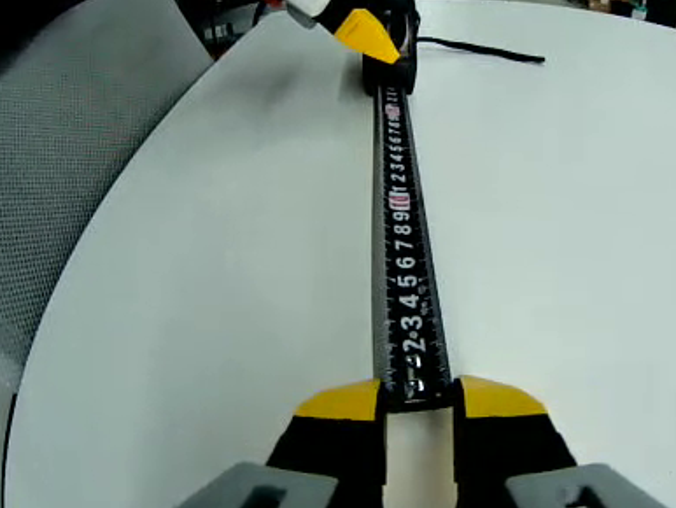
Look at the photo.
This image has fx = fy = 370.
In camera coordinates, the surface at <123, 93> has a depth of 30.1 cm.
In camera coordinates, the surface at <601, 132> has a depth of 22.0 cm.
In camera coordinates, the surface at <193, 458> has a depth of 12.7 cm.
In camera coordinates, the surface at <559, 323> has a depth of 13.7 cm.
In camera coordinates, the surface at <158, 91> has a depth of 34.6 cm.
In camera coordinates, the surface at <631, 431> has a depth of 9.8 cm.
